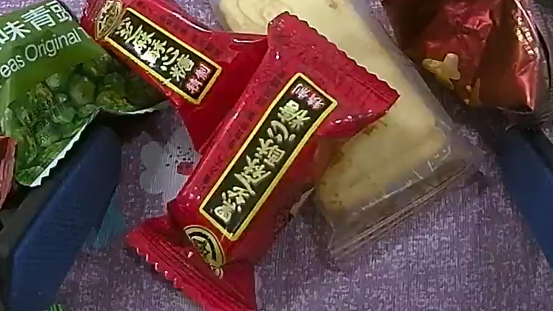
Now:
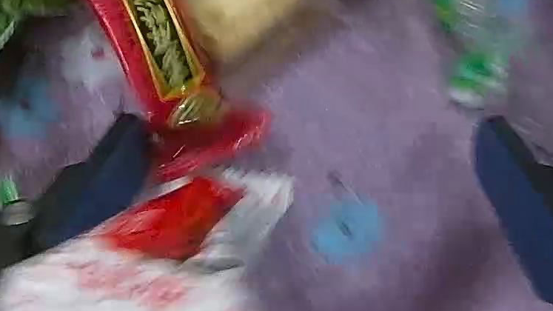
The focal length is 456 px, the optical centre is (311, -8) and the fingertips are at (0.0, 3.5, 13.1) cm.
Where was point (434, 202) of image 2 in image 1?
out of view
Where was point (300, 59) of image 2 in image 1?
[429, 219]
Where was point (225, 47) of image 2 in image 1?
[348, 201]
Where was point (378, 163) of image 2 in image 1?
out of view
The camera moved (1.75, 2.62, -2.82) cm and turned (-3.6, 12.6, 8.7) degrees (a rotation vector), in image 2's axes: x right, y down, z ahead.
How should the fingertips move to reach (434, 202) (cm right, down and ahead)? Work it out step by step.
Match in image 1: out of view, so can't triangulate
Estimated depth ≈ 11.5 cm
Right of the camera ≈ 3.5 cm
Down from the camera ≈ 5.9 cm
From the fingertips = (right, down, depth) - fingertips = (3.5, 5.9, 11.5) - (0.0, 3.5, 13.1) = (3.5, 2.4, -1.6) cm
Is that point where the fingertips would close? no
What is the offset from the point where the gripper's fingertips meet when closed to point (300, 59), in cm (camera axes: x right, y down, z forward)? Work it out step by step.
Match in image 1: (429, 219)
Lens distortion: too large to triangulate
Estimated depth ≈ 13.7 cm
Right of the camera = (x - centre x) * depth / focal length = (300 - 311) * 13.7 / 456 = -0.3 cm
Down from the camera = (y - centre y) * depth / focal length = (59 - (-8)) * 13.7 / 456 = 2.0 cm
From the fingertips = (right, down, depth) - fingertips = (-0.3, 2.0, 13.7) - (0.0, 3.5, 13.1) = (-0.3, -1.5, 0.6) cm
Is that point where the fingertips would close? maybe
